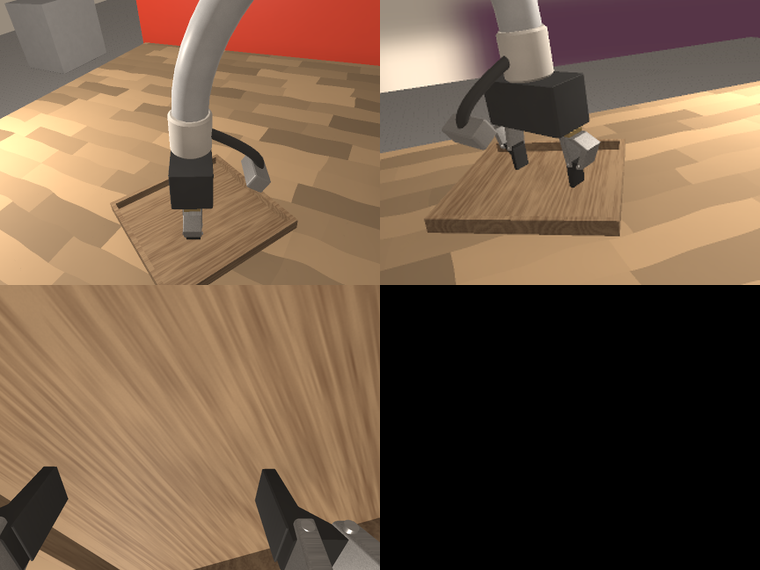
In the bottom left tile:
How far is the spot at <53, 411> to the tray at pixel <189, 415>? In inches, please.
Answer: 2.3 inches.
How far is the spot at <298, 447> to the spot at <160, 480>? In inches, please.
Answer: 2.8 inches.
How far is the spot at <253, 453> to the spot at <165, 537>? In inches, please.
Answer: 3.5 inches.
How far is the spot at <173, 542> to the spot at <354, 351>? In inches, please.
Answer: 5.8 inches.
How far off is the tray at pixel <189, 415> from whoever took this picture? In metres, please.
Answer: 0.101 metres.
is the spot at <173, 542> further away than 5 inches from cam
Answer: Yes.
